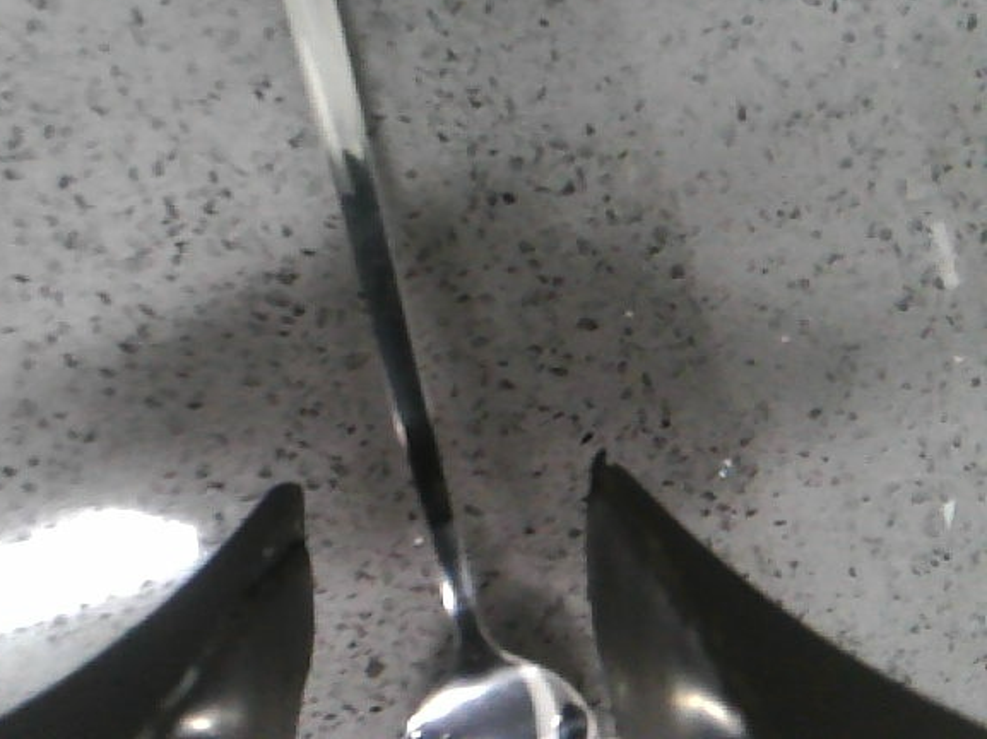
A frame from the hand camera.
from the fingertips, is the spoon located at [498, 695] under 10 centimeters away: yes
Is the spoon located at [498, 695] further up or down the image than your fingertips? down
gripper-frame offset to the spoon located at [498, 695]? right by 0.9 centimeters; down by 5.0 centimeters; forward by 2.3 centimeters
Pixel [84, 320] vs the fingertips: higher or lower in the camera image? higher
